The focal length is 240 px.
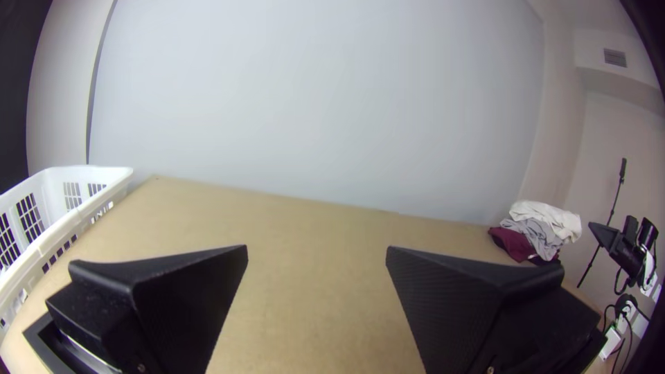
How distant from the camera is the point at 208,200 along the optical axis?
0.43m

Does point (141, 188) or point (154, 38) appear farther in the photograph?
point (154, 38)

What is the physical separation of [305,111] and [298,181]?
0.656ft

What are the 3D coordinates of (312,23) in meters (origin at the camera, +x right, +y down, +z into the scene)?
(-0.010, -0.458, 0.534)

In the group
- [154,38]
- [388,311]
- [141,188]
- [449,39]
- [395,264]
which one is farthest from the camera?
[449,39]

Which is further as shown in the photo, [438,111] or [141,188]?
[438,111]

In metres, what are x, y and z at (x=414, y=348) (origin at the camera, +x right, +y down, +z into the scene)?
(0.111, 0.176, 0.209)

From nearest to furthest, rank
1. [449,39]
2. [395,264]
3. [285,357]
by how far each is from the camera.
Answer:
[395,264] → [285,357] → [449,39]

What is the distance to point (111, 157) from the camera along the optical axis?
55.1cm

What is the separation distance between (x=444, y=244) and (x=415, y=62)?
53.5 centimetres

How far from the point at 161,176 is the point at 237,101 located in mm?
276

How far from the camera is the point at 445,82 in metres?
0.65

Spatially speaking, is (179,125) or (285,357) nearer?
(285,357)

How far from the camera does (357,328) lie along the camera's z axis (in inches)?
9.06

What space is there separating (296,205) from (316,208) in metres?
0.04

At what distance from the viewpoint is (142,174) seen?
591 mm

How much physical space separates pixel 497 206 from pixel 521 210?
0.36 m

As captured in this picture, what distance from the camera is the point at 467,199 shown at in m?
0.83

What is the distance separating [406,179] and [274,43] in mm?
578

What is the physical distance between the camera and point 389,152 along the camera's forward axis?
703 millimetres

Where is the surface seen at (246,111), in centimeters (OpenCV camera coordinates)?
(-18.4, -21.2, 59.5)

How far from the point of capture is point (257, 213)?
43.4 centimetres

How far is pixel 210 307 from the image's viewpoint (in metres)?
0.07
